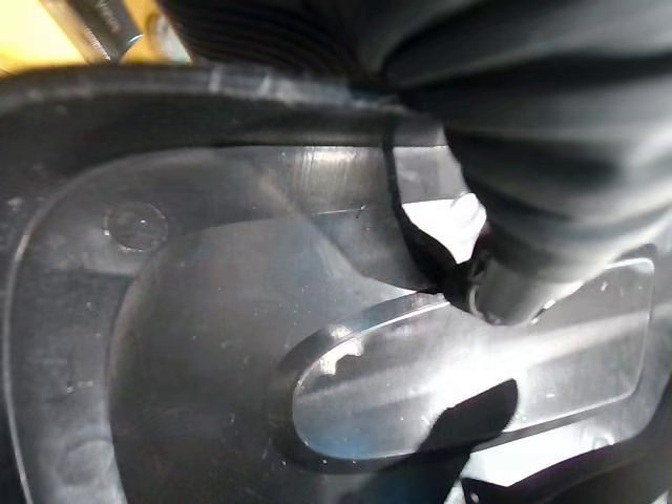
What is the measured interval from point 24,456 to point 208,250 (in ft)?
0.177

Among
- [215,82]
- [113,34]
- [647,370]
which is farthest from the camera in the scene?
[113,34]

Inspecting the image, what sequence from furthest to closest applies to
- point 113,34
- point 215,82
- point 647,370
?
point 113,34, point 647,370, point 215,82

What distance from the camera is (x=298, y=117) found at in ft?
0.200

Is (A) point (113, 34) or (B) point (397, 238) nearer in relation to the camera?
(B) point (397, 238)

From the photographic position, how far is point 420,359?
0.109 m

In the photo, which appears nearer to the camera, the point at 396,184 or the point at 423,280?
the point at 396,184

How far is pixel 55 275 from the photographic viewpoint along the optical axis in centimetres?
6.3

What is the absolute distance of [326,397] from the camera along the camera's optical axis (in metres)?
0.096

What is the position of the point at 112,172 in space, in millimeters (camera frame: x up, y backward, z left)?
(17, -62, 46)

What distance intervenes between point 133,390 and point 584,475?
0.474 feet

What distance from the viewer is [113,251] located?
0.216ft

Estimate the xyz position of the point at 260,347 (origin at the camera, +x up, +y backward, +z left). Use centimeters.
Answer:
(-2.3, -8.3, 2.2)

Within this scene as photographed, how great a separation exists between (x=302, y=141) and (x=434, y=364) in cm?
8.5

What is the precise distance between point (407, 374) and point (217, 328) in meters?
0.065

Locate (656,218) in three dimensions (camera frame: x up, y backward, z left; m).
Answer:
(0.006, -0.049, -0.048)

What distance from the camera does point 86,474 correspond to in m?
0.069

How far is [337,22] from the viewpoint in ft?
0.167

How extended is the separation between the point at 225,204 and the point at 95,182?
2.4cm

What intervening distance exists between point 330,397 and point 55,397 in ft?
0.215

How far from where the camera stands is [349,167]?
0.251 ft

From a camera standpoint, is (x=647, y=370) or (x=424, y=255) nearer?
(x=424, y=255)

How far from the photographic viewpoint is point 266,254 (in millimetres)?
77
